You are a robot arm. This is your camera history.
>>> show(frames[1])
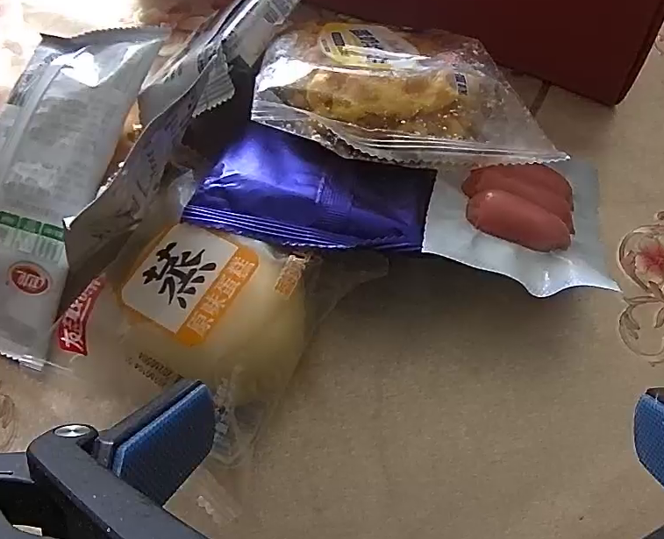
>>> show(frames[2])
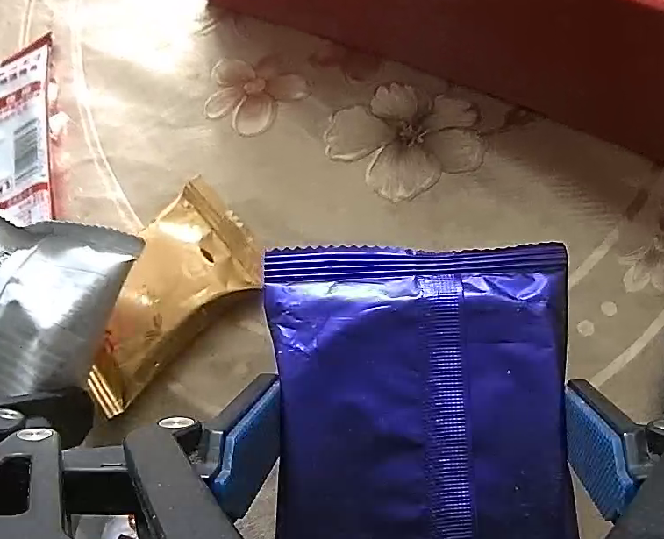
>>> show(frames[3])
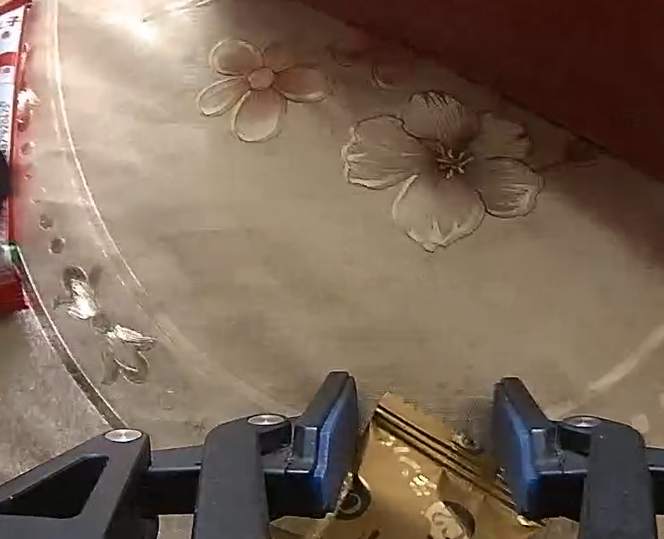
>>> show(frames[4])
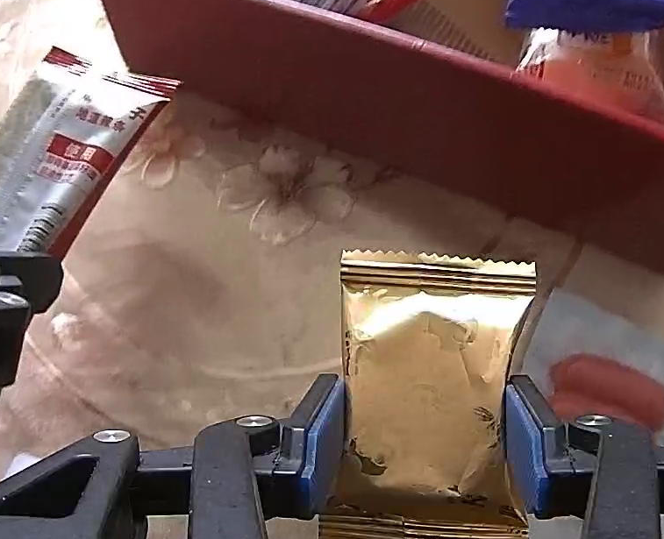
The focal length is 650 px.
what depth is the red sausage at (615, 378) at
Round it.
8in.
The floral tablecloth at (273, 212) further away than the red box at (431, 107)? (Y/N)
Y.
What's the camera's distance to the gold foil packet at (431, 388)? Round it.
5in.
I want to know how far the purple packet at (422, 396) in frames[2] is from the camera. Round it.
5in.
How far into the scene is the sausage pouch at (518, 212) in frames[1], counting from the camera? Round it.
8in.
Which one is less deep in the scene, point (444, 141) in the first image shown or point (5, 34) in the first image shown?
Point (444, 141) in the first image shown.
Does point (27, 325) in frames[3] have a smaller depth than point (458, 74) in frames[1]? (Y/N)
Y.
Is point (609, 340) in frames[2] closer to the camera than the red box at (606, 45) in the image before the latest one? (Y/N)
N.
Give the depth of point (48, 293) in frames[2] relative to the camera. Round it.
7in.
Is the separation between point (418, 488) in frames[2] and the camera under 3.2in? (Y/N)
N.
